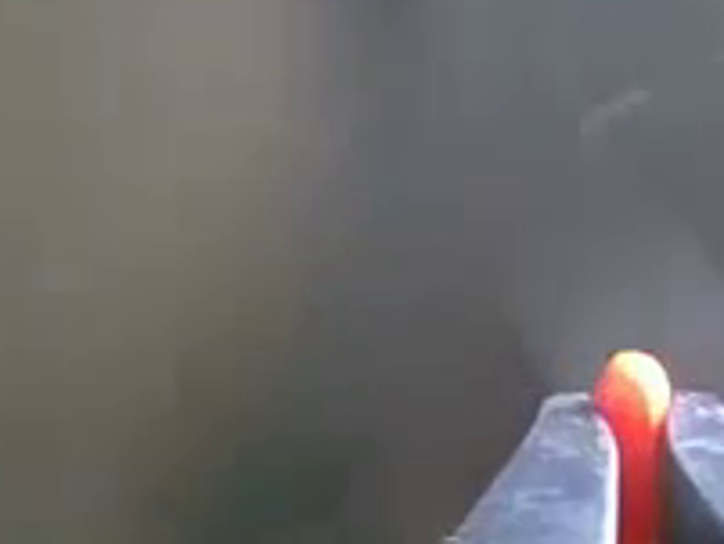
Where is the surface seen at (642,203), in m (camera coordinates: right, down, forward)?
(0.048, -0.012, 0.194)

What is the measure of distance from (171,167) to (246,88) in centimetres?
1.7

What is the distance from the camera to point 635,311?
0.191 m

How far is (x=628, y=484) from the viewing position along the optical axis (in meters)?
0.088

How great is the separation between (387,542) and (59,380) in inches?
2.14

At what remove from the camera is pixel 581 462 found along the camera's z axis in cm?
8.7

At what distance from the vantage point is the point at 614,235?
192 mm

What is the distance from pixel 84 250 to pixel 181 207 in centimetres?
1.6

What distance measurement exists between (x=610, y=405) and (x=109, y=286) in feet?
0.337

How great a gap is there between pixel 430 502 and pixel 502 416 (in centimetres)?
1.8

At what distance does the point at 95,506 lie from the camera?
7.06 inches

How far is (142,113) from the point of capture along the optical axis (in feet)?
0.614

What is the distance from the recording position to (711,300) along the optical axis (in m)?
0.193

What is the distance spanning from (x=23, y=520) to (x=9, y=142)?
56 mm

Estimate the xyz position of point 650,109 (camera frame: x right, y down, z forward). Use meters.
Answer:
(0.050, -0.028, 0.196)

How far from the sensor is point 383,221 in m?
0.189

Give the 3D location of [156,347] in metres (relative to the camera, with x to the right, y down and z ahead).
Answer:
(-0.030, 0.011, 0.183)

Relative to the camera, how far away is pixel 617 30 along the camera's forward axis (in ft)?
0.647
